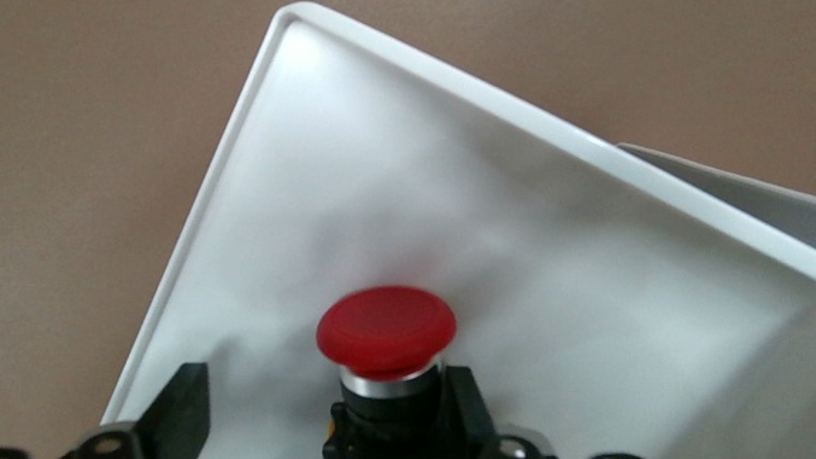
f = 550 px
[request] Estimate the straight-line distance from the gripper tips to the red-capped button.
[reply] approx. 3.0 cm
